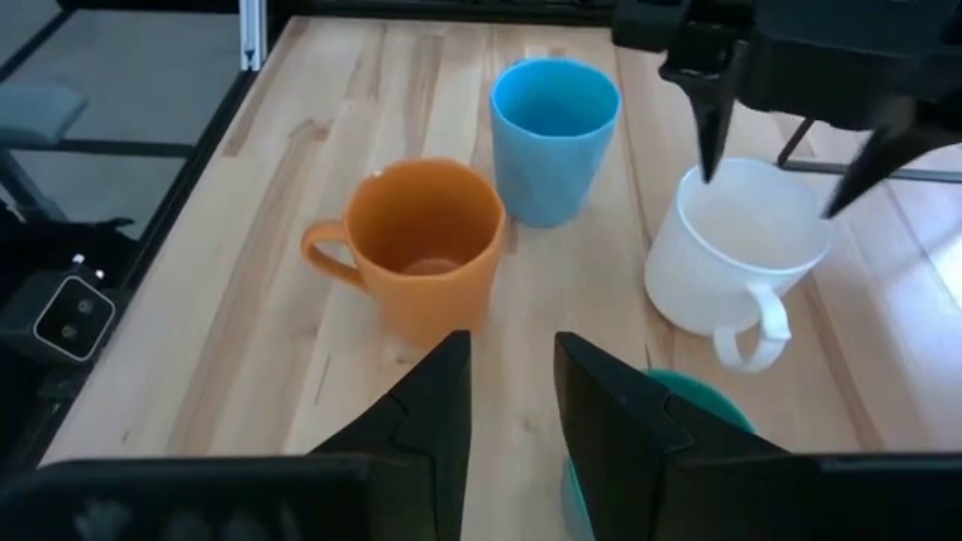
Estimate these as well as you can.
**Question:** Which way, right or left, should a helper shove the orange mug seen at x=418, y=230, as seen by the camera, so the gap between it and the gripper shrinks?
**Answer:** right

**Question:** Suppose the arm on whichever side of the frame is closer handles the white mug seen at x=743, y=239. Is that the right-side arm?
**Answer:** yes

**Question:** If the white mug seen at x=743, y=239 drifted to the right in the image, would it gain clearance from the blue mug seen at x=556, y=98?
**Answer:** yes

